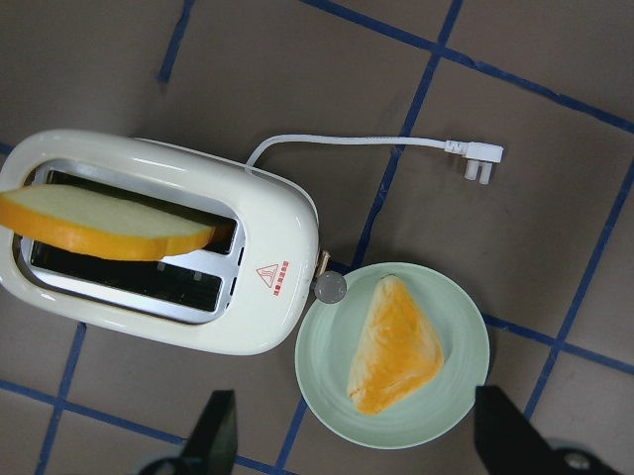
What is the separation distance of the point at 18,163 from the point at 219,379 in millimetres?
290

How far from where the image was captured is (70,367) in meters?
0.482

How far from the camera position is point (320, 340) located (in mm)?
477

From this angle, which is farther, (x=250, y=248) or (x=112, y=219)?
(x=250, y=248)

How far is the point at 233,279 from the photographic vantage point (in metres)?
0.319

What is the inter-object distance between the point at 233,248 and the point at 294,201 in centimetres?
5.4

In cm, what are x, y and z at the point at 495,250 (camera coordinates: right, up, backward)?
(18.1, -1.7, -47.8)

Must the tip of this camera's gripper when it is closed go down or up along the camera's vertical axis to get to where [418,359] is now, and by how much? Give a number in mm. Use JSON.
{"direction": "down", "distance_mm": 61}

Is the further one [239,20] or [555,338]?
[555,338]

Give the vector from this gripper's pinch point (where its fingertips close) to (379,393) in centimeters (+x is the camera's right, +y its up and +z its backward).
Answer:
(4.6, -9.8, -29.4)

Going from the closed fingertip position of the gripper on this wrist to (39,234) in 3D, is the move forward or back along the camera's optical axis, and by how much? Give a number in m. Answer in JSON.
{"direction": "forward", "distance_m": 0.084}

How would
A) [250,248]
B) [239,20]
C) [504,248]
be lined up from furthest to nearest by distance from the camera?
[504,248] → [239,20] → [250,248]

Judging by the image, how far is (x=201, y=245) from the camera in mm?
311

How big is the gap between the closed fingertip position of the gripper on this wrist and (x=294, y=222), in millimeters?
171

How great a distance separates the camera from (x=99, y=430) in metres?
0.491

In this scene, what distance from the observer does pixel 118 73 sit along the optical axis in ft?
1.462

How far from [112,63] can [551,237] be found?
47.6cm

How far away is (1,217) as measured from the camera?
0.247m

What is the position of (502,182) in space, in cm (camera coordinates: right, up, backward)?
(18.4, 5.3, -46.9)

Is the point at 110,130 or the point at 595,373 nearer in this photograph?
the point at 110,130

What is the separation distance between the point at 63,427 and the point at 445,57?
1.818 feet

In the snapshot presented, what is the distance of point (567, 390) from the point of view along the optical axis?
1.635 feet

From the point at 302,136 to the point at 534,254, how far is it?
27.0 centimetres

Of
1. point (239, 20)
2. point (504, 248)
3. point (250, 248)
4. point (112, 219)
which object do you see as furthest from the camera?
point (504, 248)

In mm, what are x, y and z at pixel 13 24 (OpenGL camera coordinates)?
(-298, 203, -437)

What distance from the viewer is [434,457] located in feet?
1.654

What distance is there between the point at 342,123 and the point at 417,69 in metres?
0.091
